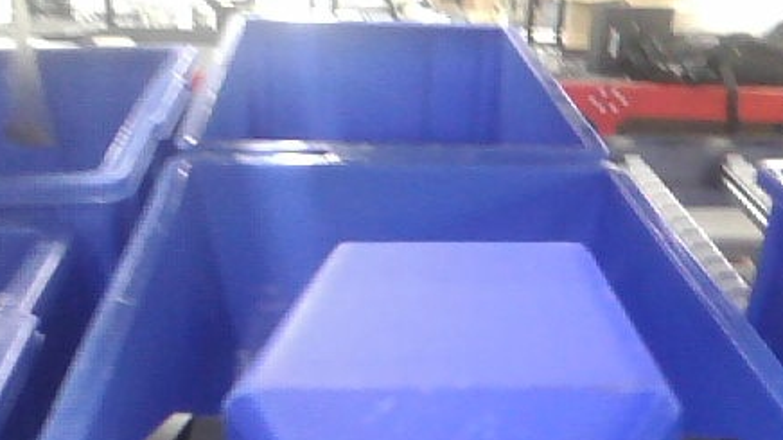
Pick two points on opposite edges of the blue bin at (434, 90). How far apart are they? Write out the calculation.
True size ≈ 34.2 cm
Endpoints: (203, 83), (564, 94)
Size in the image = √((564 − 203)² + (94 − 83)²) = 361 px
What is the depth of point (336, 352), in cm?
9.4
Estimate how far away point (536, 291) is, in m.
0.111
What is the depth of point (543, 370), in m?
0.089
